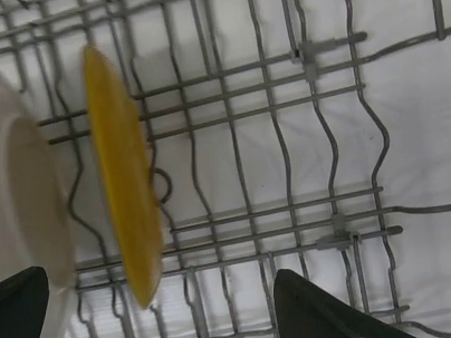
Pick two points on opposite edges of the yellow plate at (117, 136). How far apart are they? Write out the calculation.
Real span ≈ 12.0 cm
Edges: (96, 49), (155, 290)
Span in the image = √((155 - 96)² + (290 - 49)²) = 248 px
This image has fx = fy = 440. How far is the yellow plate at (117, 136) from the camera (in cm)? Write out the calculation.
Distance from the camera = focal length · real span / span in the image = 440 · 12.0 / 248 = 21.3 cm
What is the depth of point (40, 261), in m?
0.225
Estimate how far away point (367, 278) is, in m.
0.312
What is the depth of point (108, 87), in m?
0.203
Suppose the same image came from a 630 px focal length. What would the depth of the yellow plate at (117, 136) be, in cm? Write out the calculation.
Distance from the camera = focal length · real span / span in the image = 630 · 12.0 / 248 = 30.5 cm
